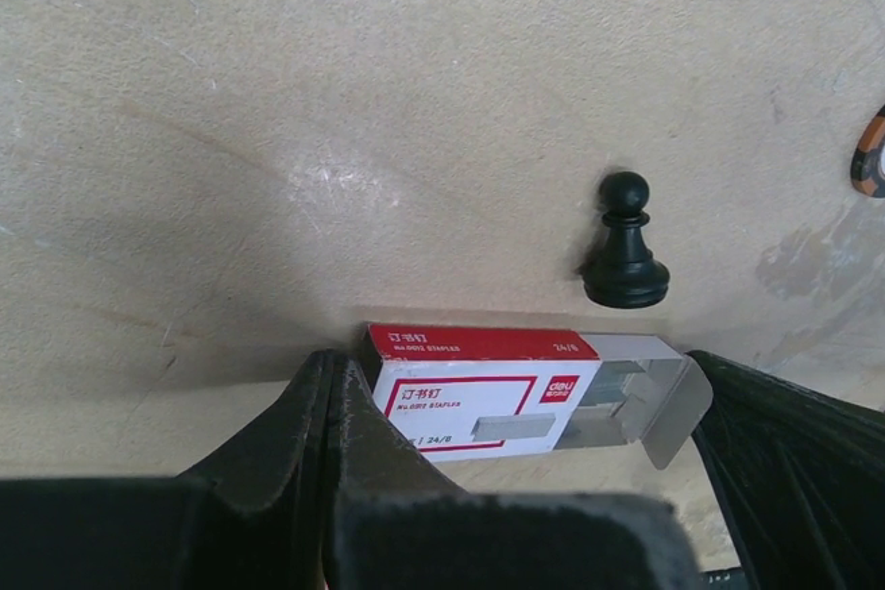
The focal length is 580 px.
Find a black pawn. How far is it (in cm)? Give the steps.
Location: (623, 276)
Edges: (625, 172), (625, 308)
Apparent span = 308 - 172 = 136 px
Real span: about 3.4 cm
Distance = focal length * real span / apparent span = 580 * 3.4 / 136 = 14.5 cm
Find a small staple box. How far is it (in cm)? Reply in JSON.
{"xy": [489, 393], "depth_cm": 15.4}
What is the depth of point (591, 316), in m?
0.173
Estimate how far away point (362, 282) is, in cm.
14.0
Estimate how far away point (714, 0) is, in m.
0.129
